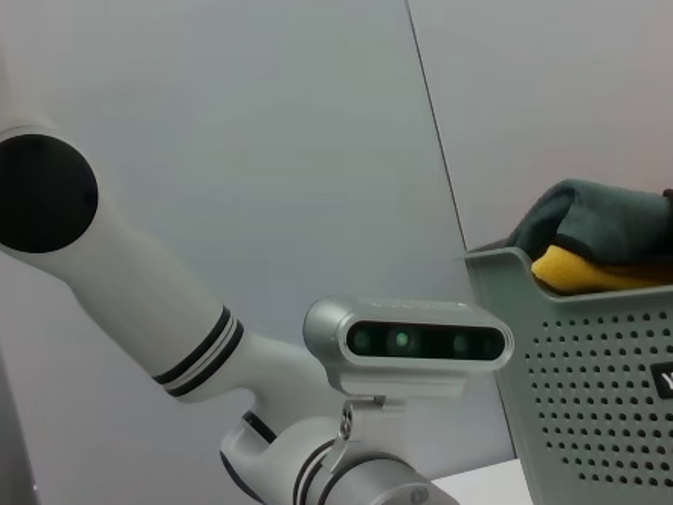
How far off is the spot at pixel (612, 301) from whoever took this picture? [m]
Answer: It's roughly 0.548 metres from the lens.
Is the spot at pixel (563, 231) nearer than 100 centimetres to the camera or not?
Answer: Yes
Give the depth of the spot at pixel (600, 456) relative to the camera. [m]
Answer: Estimated at 0.589 metres.
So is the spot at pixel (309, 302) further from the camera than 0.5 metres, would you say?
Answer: Yes
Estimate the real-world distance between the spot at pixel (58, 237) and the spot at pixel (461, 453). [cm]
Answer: It's about 46.2 centimetres.
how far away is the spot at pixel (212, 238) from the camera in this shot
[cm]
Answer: Around 76.6 centimetres.
